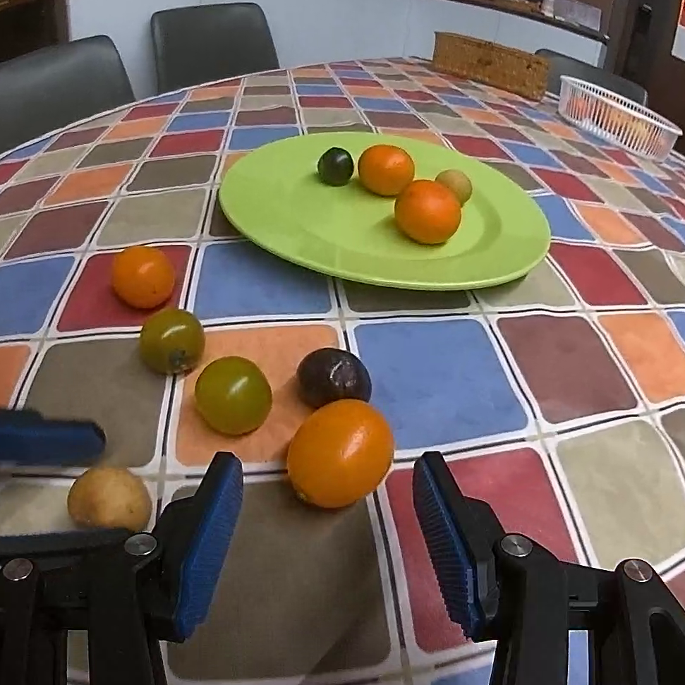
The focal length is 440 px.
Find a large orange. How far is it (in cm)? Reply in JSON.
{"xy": [342, 449], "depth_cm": 12.9}
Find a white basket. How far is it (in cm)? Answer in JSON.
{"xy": [593, 108], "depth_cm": 58.2}
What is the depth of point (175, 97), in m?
0.52
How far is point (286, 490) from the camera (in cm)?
14.3
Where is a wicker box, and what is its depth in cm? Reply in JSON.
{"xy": [480, 60], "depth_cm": 72.9}
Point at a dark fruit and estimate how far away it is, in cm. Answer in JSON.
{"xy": [330, 375], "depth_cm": 15.7}
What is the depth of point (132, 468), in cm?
14.3
